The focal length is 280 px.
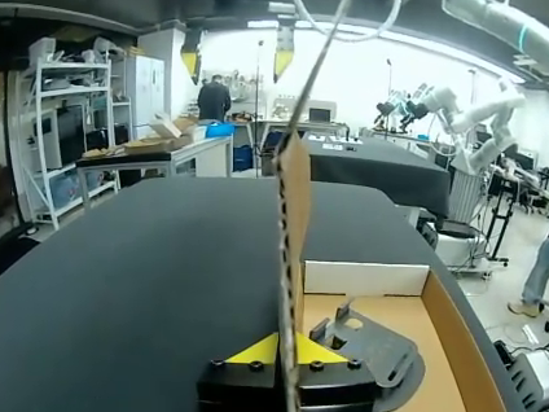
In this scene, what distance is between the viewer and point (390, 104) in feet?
6.181

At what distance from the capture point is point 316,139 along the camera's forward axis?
168.6cm

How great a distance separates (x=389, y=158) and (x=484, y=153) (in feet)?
2.824

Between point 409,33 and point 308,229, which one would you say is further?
point 409,33

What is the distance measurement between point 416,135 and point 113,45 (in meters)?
4.422

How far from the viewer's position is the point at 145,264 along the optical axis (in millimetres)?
337

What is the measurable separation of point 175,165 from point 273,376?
4.611ft

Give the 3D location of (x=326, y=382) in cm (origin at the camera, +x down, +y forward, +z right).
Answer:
(4.9, 6.3, 1.4)

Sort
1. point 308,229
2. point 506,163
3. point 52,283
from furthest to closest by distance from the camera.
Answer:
point 506,163
point 308,229
point 52,283

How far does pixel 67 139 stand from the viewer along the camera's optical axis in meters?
2.182

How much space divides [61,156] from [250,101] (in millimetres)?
3179

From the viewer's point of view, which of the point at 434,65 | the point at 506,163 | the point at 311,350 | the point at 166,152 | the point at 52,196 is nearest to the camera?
the point at 311,350

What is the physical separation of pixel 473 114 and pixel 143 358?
155.4 cm

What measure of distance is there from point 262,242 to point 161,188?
40.1 centimetres

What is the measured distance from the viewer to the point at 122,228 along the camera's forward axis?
44.5 cm

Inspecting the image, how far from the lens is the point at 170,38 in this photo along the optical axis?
11.948 ft

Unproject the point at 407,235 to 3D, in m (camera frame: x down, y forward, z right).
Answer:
(0.047, 0.436, 0.232)

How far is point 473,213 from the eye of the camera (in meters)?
1.583

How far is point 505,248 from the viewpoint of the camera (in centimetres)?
191.8

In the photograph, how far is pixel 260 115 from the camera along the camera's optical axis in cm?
447.6

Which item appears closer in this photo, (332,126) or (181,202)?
(181,202)

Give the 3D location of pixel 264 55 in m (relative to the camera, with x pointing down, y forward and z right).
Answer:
(-2.608, 4.178, -0.185)

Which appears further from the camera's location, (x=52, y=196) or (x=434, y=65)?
(x=434, y=65)
